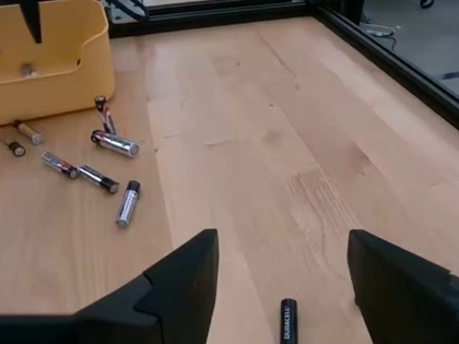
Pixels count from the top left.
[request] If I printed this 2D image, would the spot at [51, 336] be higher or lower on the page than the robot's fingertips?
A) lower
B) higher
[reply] A
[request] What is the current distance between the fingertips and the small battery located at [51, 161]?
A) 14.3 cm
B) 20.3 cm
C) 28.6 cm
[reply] C
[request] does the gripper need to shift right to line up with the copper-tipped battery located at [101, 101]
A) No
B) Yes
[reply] A
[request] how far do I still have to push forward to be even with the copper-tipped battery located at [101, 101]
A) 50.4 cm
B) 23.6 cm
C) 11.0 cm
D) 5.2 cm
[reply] B
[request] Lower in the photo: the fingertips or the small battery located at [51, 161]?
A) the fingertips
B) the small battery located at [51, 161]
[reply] A
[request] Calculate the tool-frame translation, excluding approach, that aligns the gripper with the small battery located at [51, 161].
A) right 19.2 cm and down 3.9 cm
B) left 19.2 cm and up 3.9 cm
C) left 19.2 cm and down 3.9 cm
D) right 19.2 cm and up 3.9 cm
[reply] C
